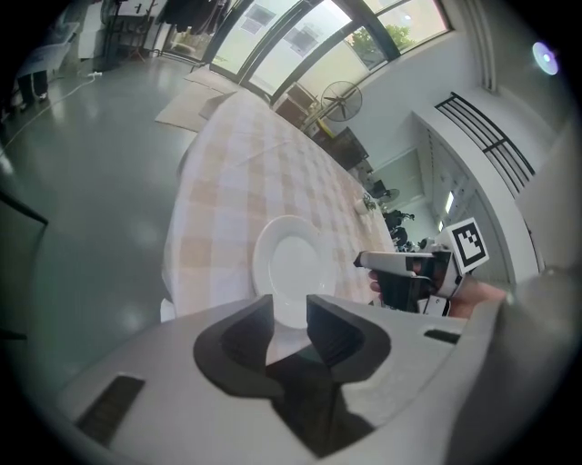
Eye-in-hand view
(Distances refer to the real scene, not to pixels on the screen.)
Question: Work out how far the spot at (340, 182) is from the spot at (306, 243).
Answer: 0.393 m.

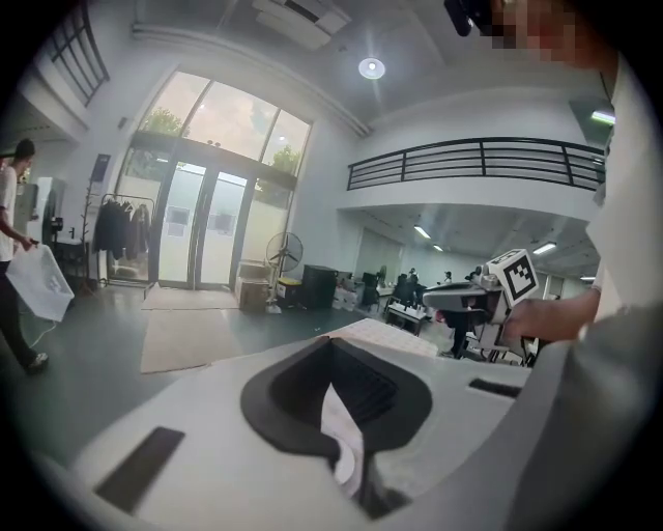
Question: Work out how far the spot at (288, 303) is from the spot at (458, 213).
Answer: 3.970 m.

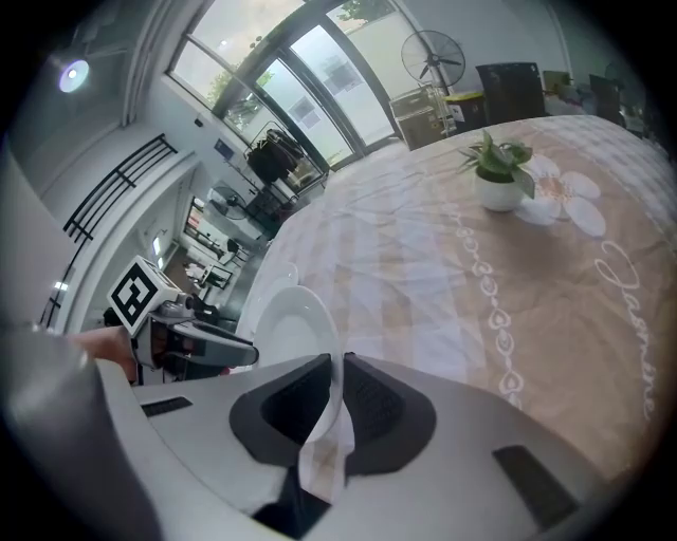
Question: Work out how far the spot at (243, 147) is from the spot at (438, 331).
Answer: 3.942 m.

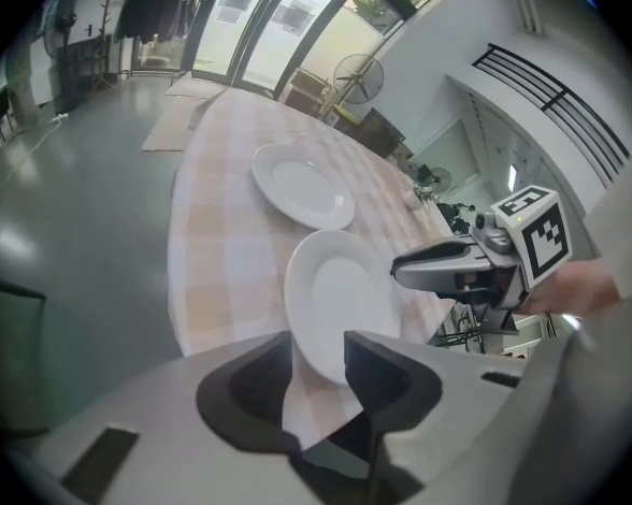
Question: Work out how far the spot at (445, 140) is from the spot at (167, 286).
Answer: 5.213 m.

